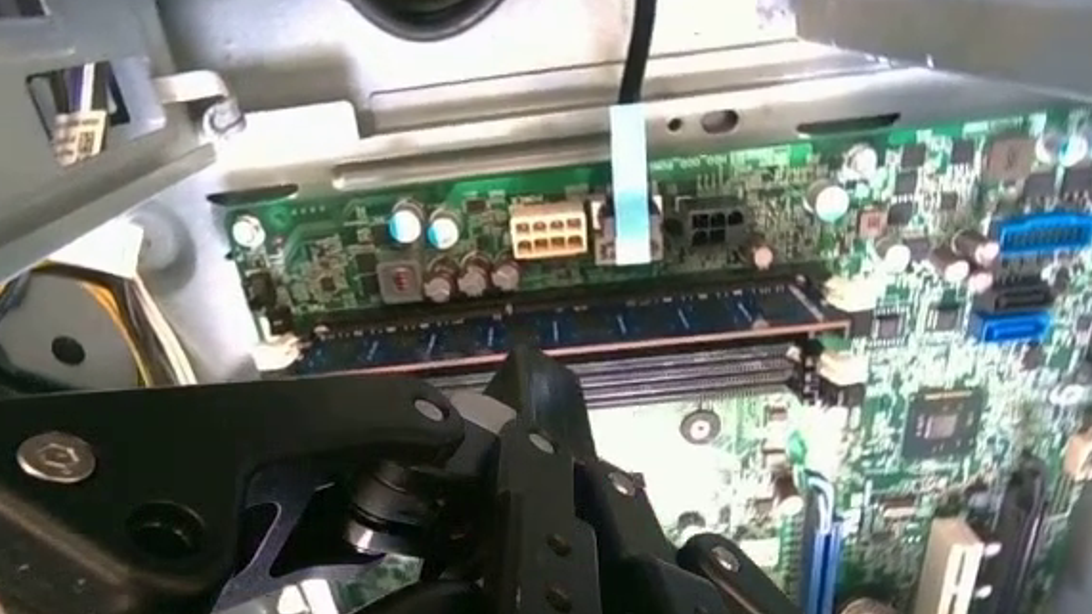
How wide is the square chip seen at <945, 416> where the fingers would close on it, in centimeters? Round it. ~2 centimeters
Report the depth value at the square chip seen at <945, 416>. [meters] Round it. ~0.22 meters
